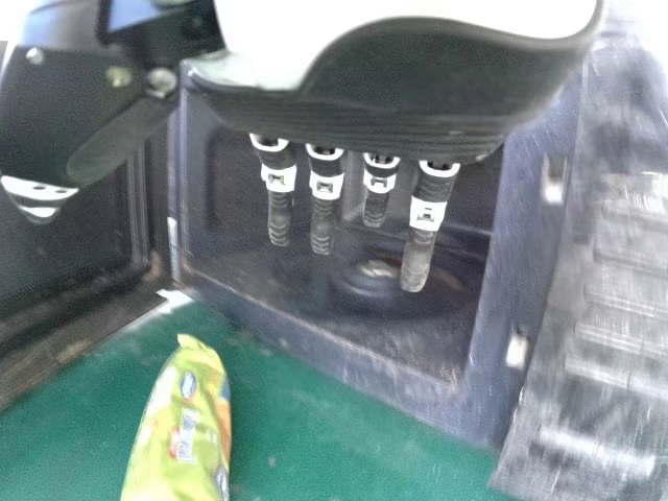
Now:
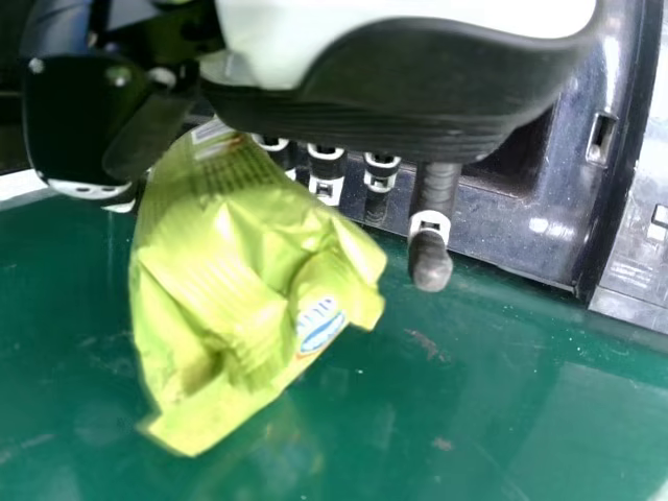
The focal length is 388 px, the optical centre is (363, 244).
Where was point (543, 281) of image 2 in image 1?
[475, 444]
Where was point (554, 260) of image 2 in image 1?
[483, 431]
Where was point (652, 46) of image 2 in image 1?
[557, 272]
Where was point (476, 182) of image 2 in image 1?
[419, 369]
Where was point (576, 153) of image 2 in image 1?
[494, 356]
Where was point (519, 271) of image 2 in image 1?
[457, 435]
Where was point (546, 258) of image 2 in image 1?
[476, 429]
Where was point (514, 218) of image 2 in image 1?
[449, 399]
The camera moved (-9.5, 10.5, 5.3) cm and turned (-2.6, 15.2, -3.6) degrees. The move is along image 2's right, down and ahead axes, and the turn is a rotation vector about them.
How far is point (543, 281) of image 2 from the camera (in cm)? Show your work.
Match in image 1: (475, 444)
Lens distortion: too large to triangulate
Depth by eye ~ 19.7 cm
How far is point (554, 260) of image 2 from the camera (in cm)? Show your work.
Match in image 1: (483, 431)
Lens distortion: too large to triangulate
Depth by eye ~ 19.3 cm
